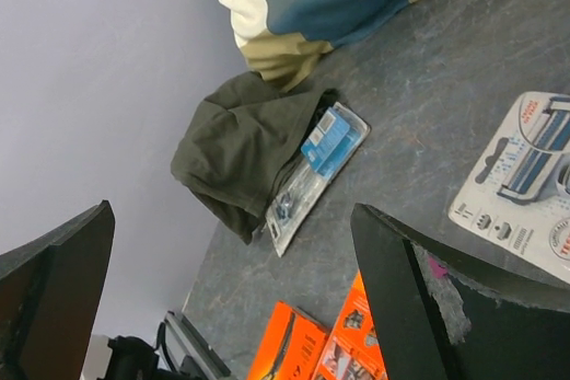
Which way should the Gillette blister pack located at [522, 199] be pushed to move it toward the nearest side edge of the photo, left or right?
right
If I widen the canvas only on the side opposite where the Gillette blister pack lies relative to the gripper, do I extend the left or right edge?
left
